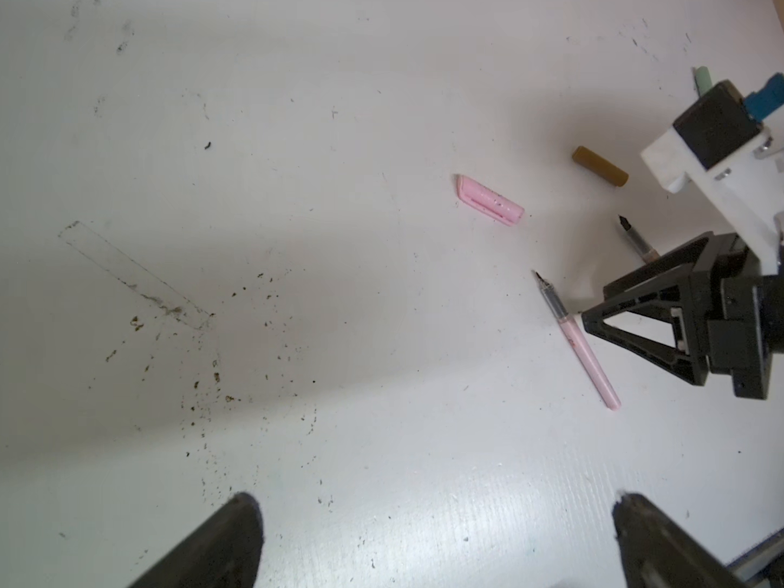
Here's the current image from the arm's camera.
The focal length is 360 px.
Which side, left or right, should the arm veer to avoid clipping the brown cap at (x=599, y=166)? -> Left
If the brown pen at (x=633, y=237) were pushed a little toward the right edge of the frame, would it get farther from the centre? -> Yes
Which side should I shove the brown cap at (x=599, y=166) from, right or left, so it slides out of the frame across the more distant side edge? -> Right
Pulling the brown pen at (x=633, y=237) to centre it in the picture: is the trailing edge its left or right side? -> Right
